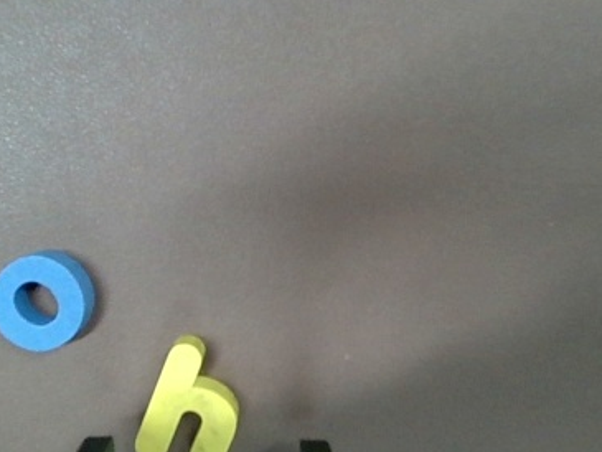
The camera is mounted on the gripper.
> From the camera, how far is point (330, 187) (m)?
Roughly 0.159 m.
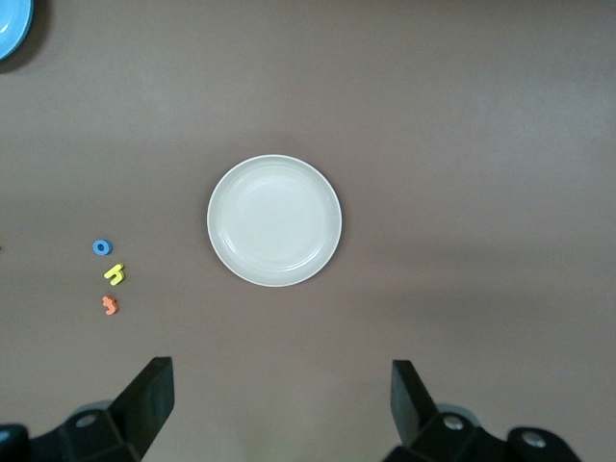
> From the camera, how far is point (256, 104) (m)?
Roughly 0.542 m.
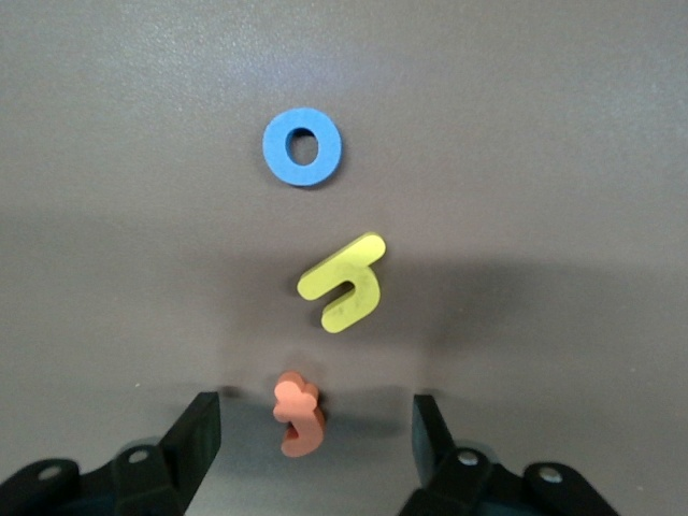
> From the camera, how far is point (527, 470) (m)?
Roughly 0.104 m.
